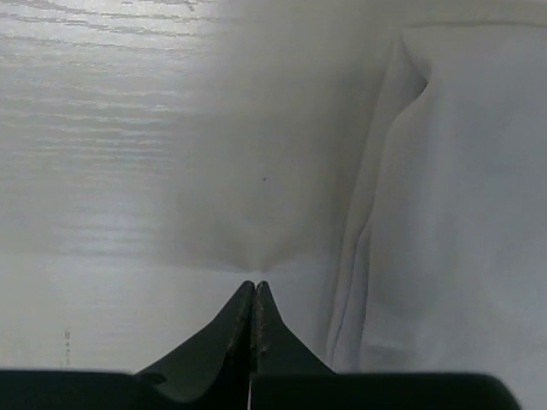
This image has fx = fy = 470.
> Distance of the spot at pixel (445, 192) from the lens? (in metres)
Its depth is about 0.146 metres.
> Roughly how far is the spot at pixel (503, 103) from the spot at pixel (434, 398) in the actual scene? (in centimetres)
Roughly 12.5 centimetres in a straight line.
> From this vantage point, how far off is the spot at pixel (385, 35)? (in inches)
Depth: 5.1 inches.
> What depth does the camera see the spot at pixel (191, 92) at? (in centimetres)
It's roughly 13.4 centimetres from the lens.
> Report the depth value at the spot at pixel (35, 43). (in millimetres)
The camera is 128 millimetres from the spot at pixel (35, 43).
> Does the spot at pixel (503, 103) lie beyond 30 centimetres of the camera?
no
